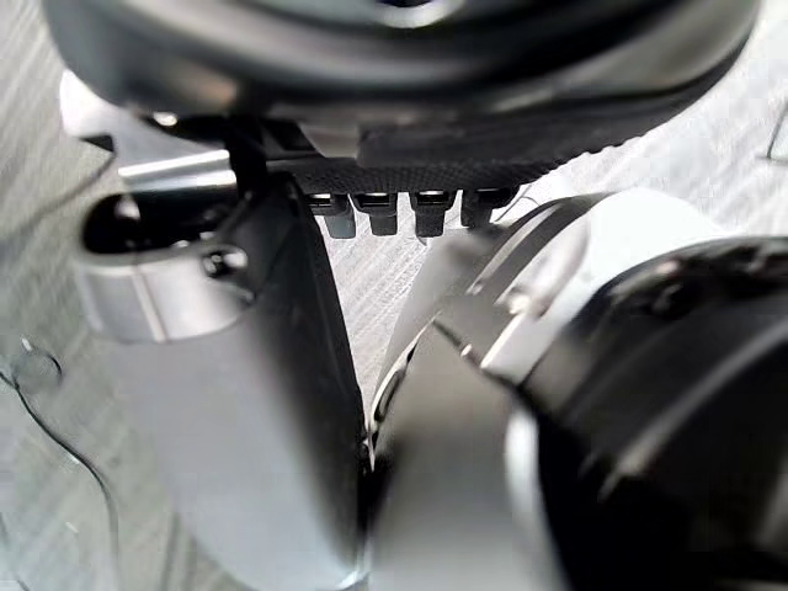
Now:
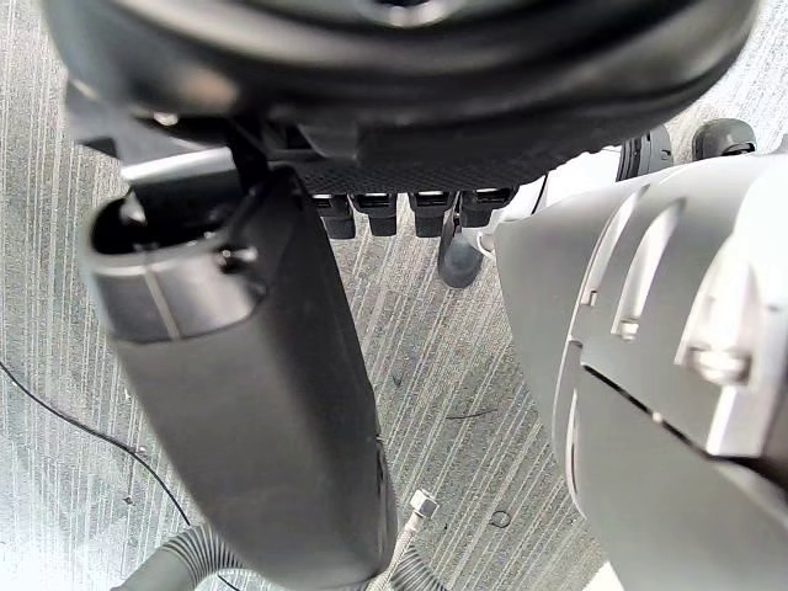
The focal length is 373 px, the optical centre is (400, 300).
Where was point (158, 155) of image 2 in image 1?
moved
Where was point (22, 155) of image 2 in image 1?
out of view
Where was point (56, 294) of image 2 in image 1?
out of view
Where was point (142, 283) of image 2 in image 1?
moved
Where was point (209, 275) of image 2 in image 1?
moved
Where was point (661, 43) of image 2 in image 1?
on the gripper
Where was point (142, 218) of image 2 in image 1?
on the gripper
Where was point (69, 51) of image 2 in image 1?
on the gripper
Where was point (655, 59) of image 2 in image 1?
on the gripper
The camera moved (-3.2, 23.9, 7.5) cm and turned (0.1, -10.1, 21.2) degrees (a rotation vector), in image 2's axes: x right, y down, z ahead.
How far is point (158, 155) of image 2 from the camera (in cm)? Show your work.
Match in image 1: it moved, so can't triangulate
Estimated depth ≈ 4.8 cm
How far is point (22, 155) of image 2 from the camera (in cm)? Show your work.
Match in image 1: out of view, so can't triangulate
Estimated depth ≈ 65.4 cm
